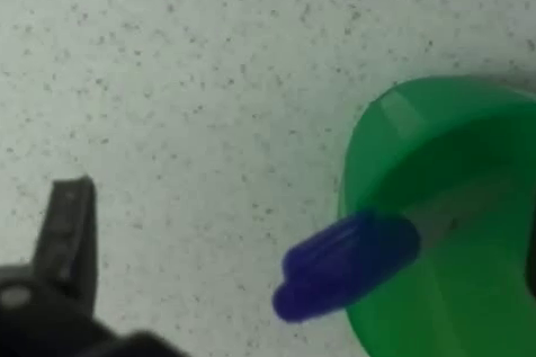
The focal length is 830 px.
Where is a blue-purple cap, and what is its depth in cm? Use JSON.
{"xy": [348, 264], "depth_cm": 16.1}
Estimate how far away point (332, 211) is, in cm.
26.9
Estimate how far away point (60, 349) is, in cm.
10.3
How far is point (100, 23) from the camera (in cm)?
25.9
